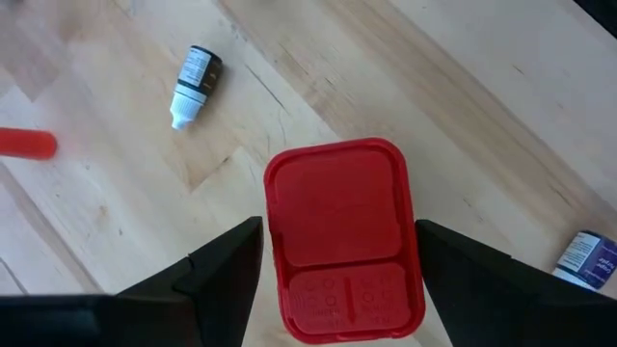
finger-to-red-lidded paprika tin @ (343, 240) gap - 0.9 centimeters
